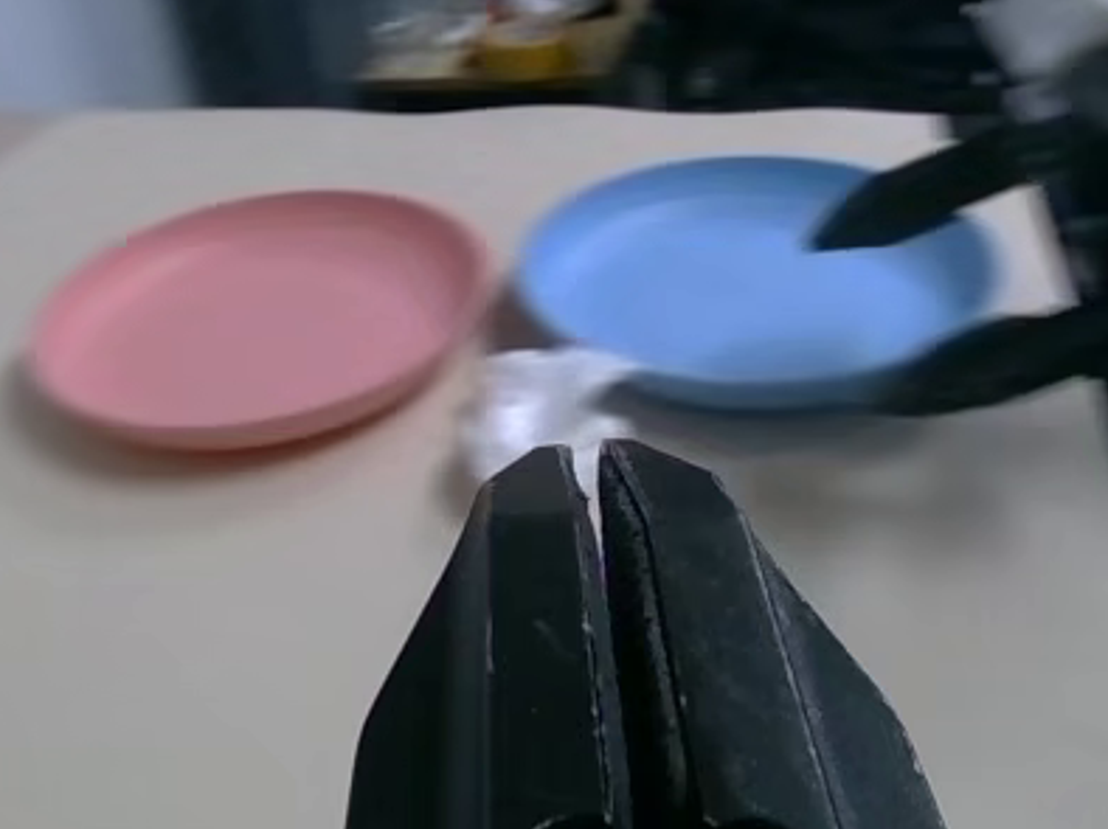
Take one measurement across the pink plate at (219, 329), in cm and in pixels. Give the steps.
Real size ≈ 18.5 cm
Edge pixels: (29, 365), (488, 279)
Size in the image = √((488 - 29)² + (365 - 279)²) = 467 px
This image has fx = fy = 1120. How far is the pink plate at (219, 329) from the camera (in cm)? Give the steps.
Depth = focal length · real size / size in the image = 1120 · 18.5 / 467 = 44.4 cm
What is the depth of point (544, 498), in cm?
8.1
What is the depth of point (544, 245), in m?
0.480
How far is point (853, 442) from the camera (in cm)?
37.8
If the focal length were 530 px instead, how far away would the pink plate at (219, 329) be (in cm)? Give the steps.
Depth = focal length · real size / size in the image = 530 · 18.5 / 467 = 21.0 cm
